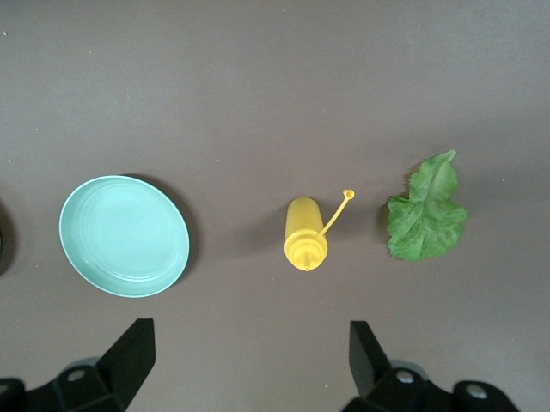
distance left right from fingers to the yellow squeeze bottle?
4.4 centimeters to the right

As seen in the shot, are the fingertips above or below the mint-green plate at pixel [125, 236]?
Below

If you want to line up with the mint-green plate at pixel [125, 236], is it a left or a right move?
Left

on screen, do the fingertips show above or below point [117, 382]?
Above

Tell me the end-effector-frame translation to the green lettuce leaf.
23.2 centimeters to the right, then 0.5 centimeters up, then 32.0 centimeters forward

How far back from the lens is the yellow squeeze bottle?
36.3 centimeters

